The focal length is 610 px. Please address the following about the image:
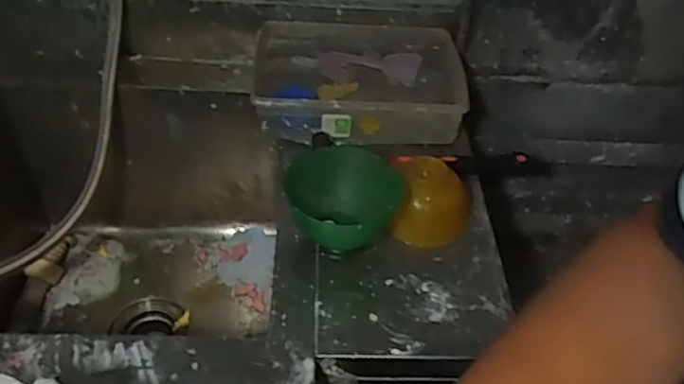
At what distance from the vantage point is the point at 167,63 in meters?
0.869

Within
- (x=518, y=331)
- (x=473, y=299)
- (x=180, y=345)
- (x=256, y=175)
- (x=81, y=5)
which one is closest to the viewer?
(x=518, y=331)

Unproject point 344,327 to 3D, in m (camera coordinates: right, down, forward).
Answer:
(0.002, 0.131, 0.587)

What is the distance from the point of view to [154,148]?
907mm

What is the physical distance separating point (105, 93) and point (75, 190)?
20.0cm

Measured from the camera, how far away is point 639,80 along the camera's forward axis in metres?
0.895

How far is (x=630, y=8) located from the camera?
83.3 centimetres

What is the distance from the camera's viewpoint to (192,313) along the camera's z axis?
924mm

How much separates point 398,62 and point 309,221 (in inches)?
14.50

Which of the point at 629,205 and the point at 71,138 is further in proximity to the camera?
the point at 629,205

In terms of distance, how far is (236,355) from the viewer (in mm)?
559

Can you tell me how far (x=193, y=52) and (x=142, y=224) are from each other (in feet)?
1.024

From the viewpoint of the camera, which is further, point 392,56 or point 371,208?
point 392,56

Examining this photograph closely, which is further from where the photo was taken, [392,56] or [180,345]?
[392,56]

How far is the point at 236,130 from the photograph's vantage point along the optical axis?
0.894 metres

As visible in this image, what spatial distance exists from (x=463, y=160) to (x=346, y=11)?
26.8 cm

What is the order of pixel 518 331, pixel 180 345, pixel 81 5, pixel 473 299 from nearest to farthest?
1. pixel 518 331
2. pixel 180 345
3. pixel 473 299
4. pixel 81 5

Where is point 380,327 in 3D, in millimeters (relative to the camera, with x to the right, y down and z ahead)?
(37, 131, 589)

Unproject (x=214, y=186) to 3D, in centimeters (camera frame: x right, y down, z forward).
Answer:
(-20.4, -0.8, 97.7)

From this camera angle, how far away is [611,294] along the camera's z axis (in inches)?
14.28

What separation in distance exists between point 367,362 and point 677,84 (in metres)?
0.664

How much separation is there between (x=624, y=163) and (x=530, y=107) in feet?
0.580

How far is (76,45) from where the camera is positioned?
859 millimetres
